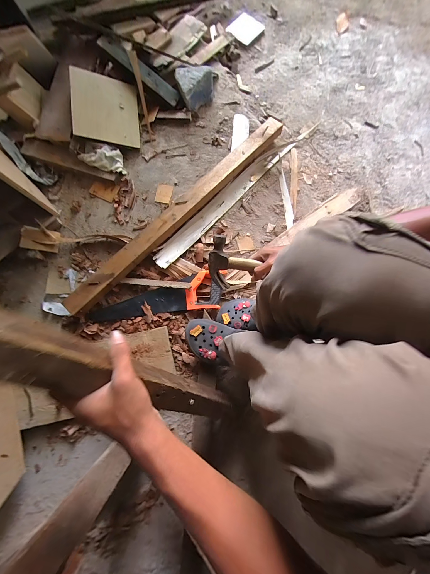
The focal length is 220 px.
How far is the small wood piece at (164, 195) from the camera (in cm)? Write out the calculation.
Edges: (166, 184), (162, 204)
Real size ~ 7.1 cm
Apparent size = sqrt((166 - 162)**2 + (204 - 184)**2) = 20 px
Depth = focal length * real size / apparent size = 220 * 7.1 / 20 = 78.1 cm
